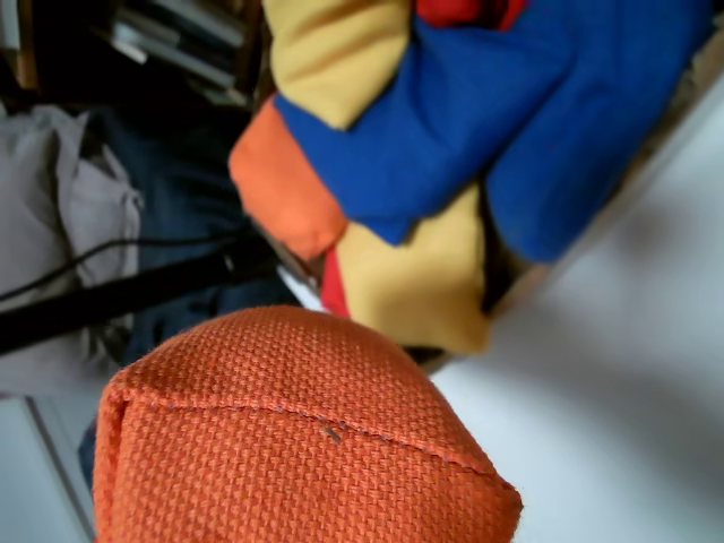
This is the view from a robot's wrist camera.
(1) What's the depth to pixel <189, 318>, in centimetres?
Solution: 54.7 centimetres
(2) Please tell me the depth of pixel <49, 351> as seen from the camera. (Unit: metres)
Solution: 0.692 metres
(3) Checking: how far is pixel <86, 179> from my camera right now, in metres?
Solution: 0.693 metres
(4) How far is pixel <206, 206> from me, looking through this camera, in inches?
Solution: 24.1 inches
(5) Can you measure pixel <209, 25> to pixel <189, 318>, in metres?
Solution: 0.388 metres
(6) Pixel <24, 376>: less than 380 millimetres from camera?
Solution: nope
